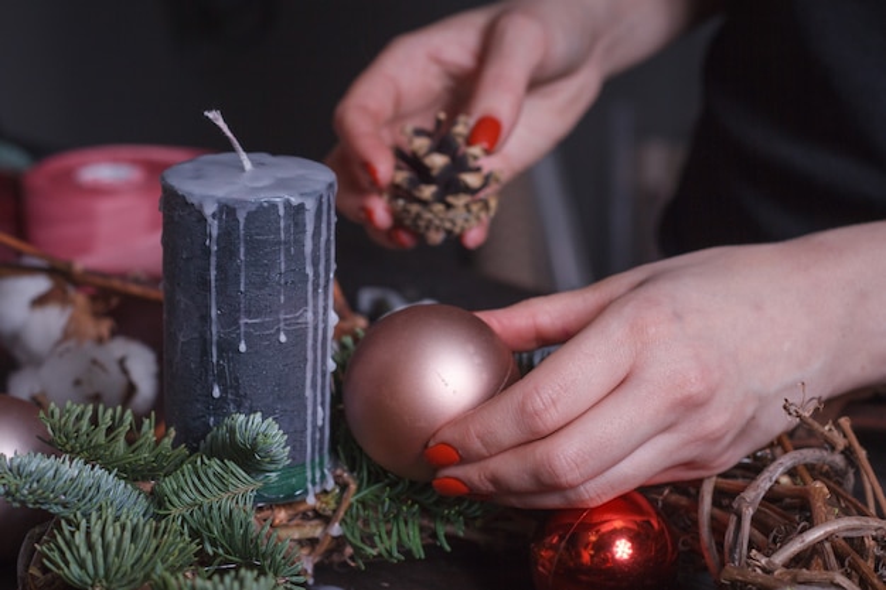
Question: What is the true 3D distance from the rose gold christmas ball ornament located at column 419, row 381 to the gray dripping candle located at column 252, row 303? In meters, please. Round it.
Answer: The Euclidean distance from the rose gold christmas ball ornament located at column 419, row 381 to the gray dripping candle located at column 252, row 303 measures 0.06 meters.

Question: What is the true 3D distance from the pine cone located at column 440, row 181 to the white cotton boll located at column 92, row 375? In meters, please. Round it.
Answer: The Euclidean distance from the pine cone located at column 440, row 181 to the white cotton boll located at column 92, row 375 measures 0.17 meters.

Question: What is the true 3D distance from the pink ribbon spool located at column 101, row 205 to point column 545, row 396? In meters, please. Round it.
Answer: The Euclidean distance from the pink ribbon spool located at column 101, row 205 to point column 545, row 396 measures 0.40 meters.

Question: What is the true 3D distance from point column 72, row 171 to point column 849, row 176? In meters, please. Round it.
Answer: The Euclidean distance from point column 72, row 171 to point column 849, row 176 measures 0.42 meters.

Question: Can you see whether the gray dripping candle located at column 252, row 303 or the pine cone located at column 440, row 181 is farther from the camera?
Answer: Comparing the pine cone located at column 440, row 181 and the gray dripping candle located at column 252, row 303, the more distant object is the pine cone.

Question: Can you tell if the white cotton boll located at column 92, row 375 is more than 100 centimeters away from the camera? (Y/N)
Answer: N.

